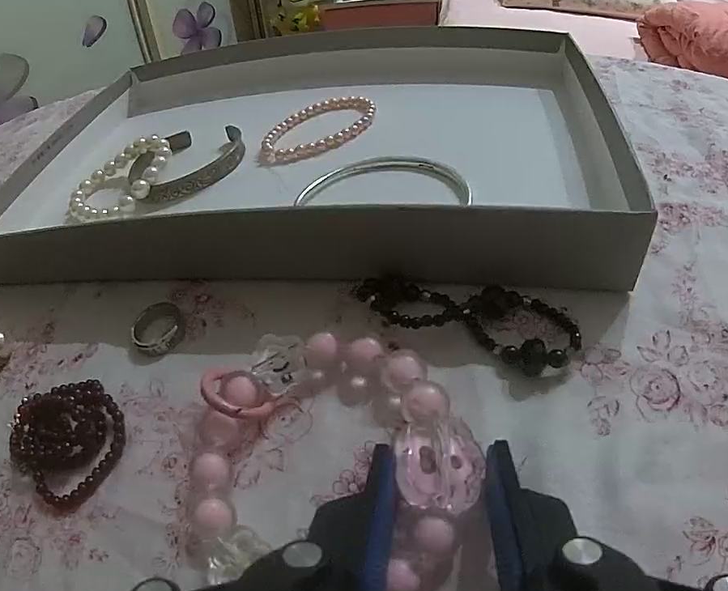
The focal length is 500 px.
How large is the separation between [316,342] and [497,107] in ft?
0.61

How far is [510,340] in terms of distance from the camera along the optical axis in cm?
14.9

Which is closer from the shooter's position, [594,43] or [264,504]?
[264,504]

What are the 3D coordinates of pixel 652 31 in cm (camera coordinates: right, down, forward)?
(76.3, -77.1, 108.0)

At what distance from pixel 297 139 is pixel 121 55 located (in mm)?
1424

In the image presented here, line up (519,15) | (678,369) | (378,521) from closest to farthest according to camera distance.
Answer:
(378,521) < (678,369) < (519,15)

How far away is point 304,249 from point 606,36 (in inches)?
58.20

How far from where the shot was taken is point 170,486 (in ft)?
0.43

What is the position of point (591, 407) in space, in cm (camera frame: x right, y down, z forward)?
(6.4, 3.1, 12.8)

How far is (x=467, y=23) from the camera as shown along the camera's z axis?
1.34 m

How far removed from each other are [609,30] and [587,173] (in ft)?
4.75

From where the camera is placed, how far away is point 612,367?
13.6cm

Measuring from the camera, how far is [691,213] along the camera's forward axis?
7.20 inches

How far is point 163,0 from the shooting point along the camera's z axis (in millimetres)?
1382

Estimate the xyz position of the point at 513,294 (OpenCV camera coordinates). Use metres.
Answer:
(0.048, -0.001, 0.155)

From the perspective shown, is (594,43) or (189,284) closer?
(189,284)

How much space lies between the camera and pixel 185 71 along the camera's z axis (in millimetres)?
328

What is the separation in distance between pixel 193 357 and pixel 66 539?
0.08 metres

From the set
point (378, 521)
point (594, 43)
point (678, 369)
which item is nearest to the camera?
point (378, 521)

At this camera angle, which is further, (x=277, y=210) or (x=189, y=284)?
(x=189, y=284)

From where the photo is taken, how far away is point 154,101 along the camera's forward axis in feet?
1.11

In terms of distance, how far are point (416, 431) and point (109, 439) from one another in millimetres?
101

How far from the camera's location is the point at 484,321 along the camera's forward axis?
0.508 feet
